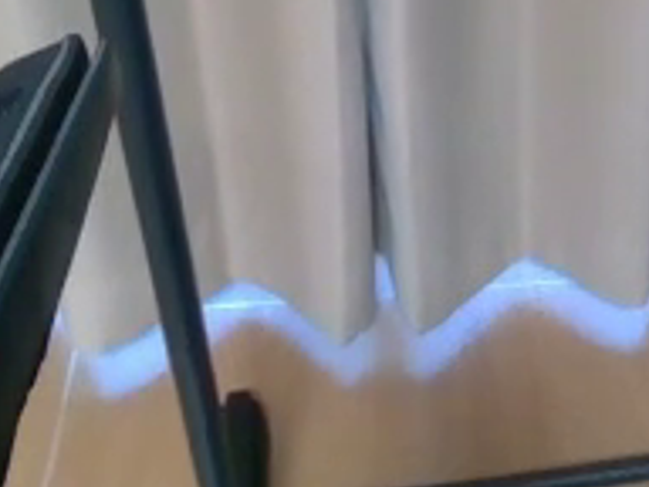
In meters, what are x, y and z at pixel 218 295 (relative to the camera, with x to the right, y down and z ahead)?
(-0.081, 0.039, 0.903)

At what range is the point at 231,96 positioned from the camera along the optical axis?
2.416 feet

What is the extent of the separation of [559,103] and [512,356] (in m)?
0.230

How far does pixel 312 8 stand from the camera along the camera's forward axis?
649mm

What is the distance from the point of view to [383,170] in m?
0.751

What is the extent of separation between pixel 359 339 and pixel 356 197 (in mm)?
179

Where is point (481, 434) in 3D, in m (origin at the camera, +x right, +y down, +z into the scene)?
(0.120, 0.140, 0.837)

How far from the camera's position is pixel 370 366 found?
87.8 centimetres

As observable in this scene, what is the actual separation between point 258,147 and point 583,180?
23.2 cm

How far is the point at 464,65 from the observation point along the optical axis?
0.706 metres

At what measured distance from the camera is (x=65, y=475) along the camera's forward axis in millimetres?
851

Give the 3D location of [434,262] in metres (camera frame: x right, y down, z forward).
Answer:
(0.083, 0.012, 0.817)

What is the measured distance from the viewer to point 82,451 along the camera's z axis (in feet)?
2.837

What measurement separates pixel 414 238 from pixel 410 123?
0.354ft

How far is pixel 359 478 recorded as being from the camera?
0.824 meters

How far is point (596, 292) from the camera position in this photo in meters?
0.853
